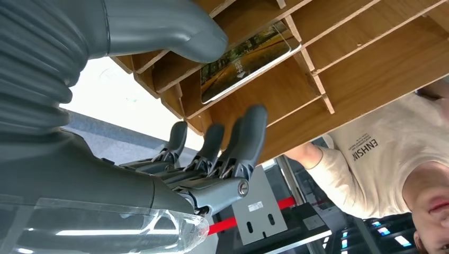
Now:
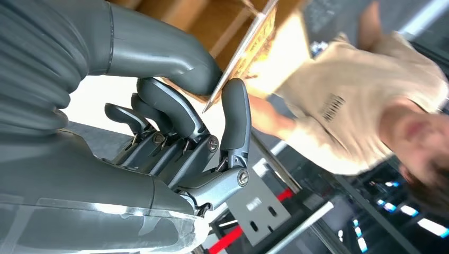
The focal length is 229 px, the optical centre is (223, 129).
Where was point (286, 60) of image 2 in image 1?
hidden
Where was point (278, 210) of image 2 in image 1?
[277, 220]
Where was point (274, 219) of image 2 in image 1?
[270, 226]
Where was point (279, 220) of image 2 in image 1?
[274, 229]
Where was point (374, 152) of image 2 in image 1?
[391, 204]
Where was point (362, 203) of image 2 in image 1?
[357, 221]
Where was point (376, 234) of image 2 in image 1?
[362, 253]
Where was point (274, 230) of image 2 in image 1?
[267, 237]
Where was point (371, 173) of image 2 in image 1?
hidden
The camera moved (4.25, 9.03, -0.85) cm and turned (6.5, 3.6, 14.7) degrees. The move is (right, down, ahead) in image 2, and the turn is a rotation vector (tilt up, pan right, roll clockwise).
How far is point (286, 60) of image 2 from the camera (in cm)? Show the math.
In image 1: hidden, so can't triangulate
Depth by eye: about 51.6 cm
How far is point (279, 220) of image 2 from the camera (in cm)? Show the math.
In image 1: (274, 229)
Lens distortion: small
With the camera's turn undone = (274, 229) rotated by (-6.5, -3.6, -14.7) degrees = (289, 244)
Parallax in y = 244 - 220 = 24 px
Pixels from centre = 244 - 129 = 115 px
Depth = (focal length * move down - pixels from centre * move ahead) / parallax = (229 * 9.03 - 115 * (-0.85)) / 24 = (2067.87 - (-97.75)) / 24 = 2165.62 / 24 = 90.2 cm
